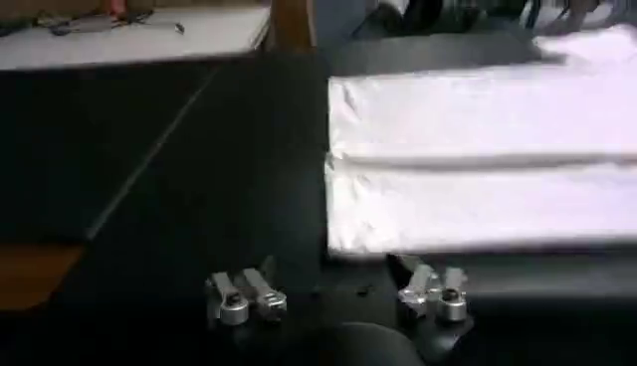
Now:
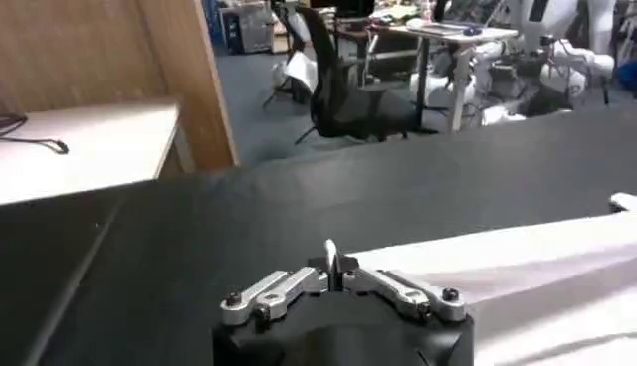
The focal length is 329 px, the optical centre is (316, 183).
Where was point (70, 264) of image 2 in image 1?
[186, 92]
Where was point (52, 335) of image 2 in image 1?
[177, 123]
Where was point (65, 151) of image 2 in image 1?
[181, 31]
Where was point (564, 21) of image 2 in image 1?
out of view
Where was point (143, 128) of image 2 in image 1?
[242, 18]
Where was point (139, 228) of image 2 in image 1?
[235, 76]
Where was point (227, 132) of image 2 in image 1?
[313, 34]
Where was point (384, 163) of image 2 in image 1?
[450, 48]
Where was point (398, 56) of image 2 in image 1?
out of view
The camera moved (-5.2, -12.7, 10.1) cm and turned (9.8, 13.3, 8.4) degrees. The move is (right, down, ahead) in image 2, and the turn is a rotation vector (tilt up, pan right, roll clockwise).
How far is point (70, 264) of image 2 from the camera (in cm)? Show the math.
Same point in image 1: (186, 92)
Lens distortion: small
Without the rotation = (186, 92) rotated by (-9.8, -13.3, -8.4) degrees = (83, 170)
Disparity in y = 170 - 264 = -94 px
Pixels from centre = 170 - 183 = -13 px
Depth = (focal length * move down - pixels from centre * move ahead) / disparity = (329 * (-12.7) - (-13) * 10.1) / (-94) = (-4178.3 - (-131.3)) / (-94) = -4047 / (-94) = 43.1 cm
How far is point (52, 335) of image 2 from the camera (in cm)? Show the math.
Same point in image 1: (177, 123)
Lens distortion: small
Without the rotation = (177, 123) rotated by (-9.8, -13.3, -8.4) degrees = (73, 205)
Disparity in y = 205 - 335 = -130 px
Pixels from centre = 205 - 183 = 22 px
Depth = (focal length * move down - pixels from centre * move ahead) / disparity = (329 * (-12.7) - 22 * 10.1) / (-130) = (-4178.3 - 222.2) / (-130) = -4400.5 / (-130) = 33.9 cm
